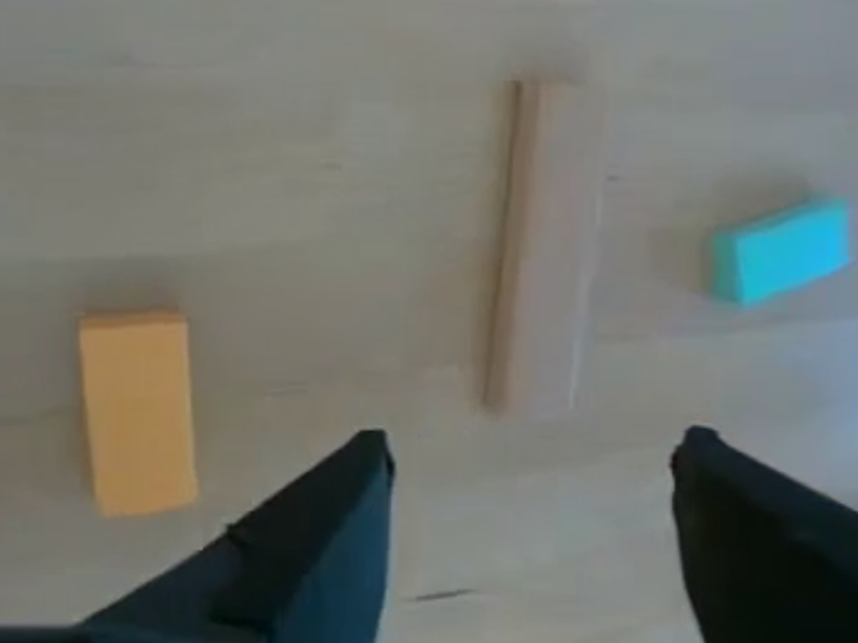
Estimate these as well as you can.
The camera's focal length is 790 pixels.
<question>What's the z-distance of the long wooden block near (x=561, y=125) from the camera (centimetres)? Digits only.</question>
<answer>28.1</answer>
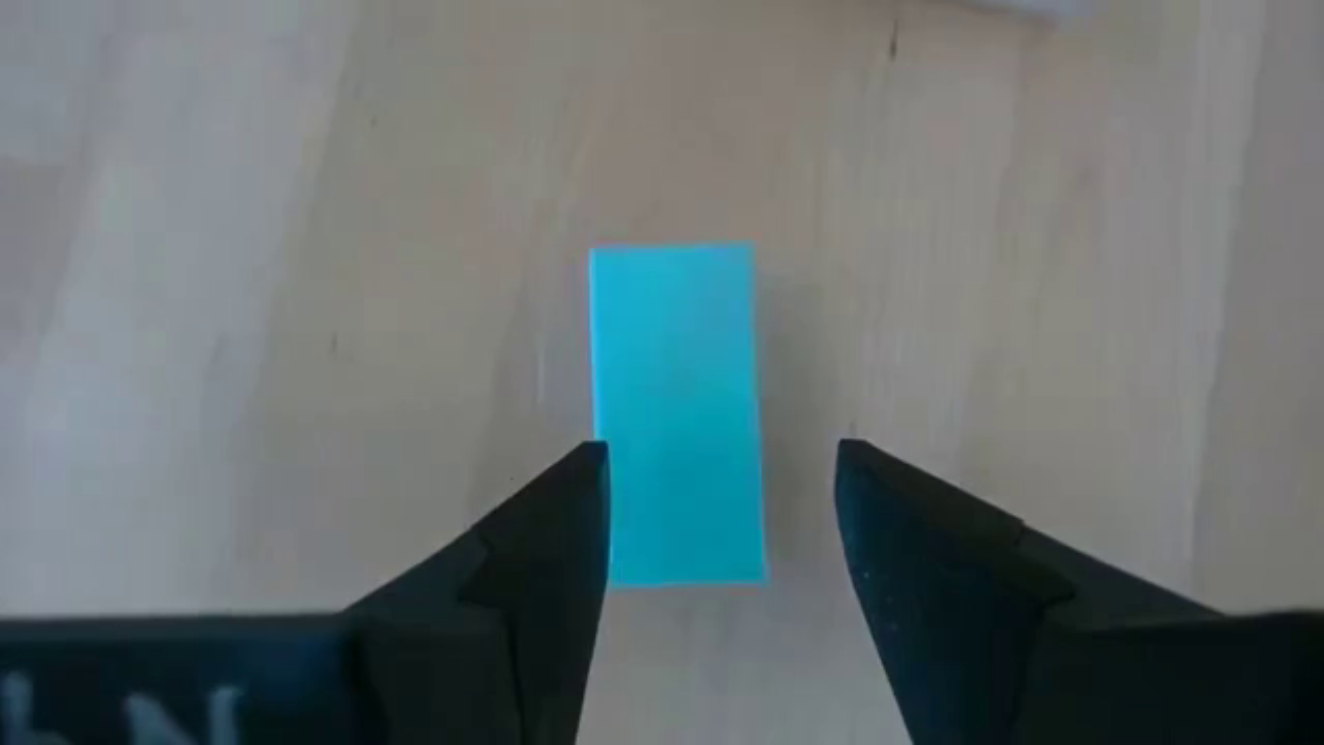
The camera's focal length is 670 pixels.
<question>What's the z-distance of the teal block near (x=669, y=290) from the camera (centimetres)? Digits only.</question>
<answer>11.7</answer>
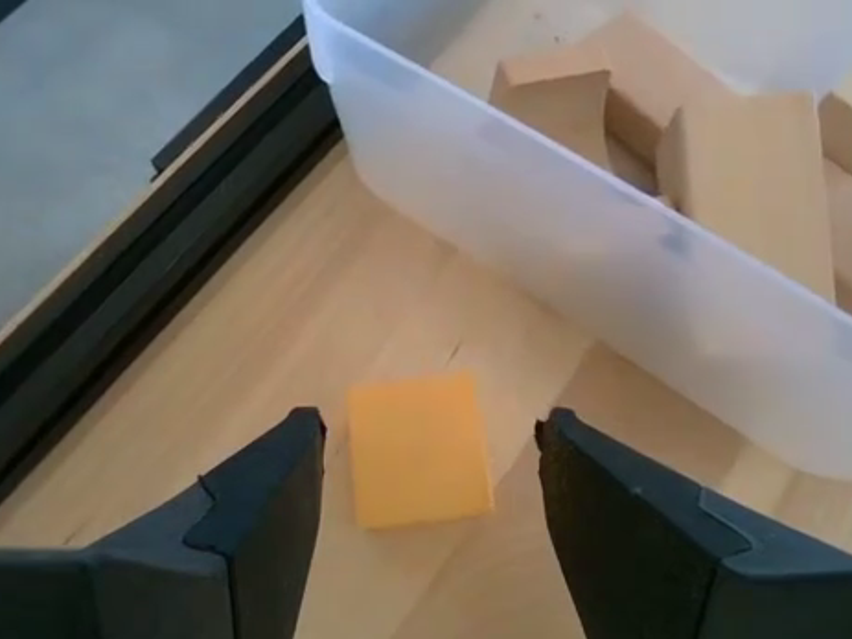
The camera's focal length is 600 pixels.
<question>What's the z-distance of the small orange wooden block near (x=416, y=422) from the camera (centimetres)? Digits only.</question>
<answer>14.0</answer>
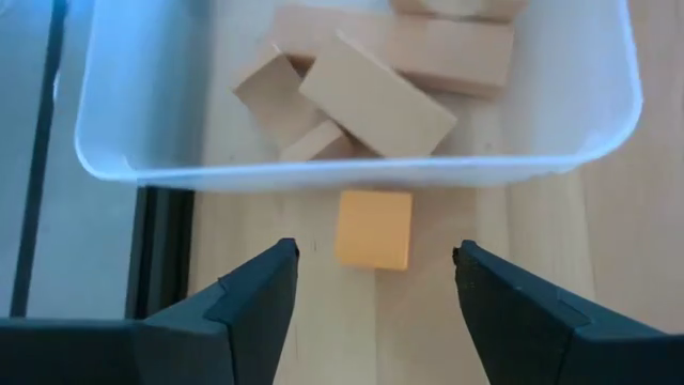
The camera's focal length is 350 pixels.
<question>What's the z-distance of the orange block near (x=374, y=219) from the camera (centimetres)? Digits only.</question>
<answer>14.0</answer>
